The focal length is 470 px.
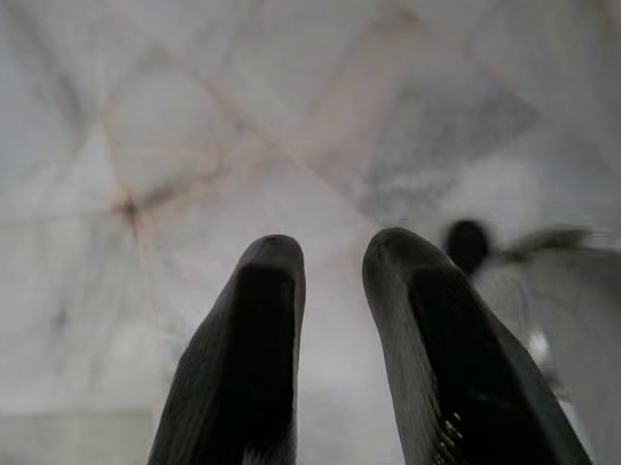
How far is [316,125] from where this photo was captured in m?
0.67

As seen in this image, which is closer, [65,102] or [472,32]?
[472,32]

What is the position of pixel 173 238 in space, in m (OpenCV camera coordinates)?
(-0.209, 0.009, 0.710)

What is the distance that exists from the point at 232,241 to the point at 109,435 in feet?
1.27

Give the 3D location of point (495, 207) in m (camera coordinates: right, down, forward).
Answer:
(0.254, -0.034, 0.644)

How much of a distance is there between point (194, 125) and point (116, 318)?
330mm

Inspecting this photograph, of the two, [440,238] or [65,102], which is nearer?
[440,238]

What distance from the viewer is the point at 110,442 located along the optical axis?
30.00 inches

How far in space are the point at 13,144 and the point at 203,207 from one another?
1.256 ft

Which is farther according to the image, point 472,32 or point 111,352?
point 111,352

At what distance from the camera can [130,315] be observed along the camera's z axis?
732mm

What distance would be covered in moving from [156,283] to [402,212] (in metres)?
0.39

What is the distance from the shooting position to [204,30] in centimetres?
68.6

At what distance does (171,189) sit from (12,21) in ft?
1.50

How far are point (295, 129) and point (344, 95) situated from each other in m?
0.09

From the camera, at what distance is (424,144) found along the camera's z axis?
25.54 inches

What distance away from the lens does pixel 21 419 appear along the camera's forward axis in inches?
31.22

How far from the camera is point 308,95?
0.66 m

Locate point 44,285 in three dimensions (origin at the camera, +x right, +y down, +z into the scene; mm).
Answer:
(-441, 88, 763)

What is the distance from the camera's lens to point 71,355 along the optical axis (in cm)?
76.0

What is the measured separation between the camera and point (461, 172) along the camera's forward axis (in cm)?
64.6
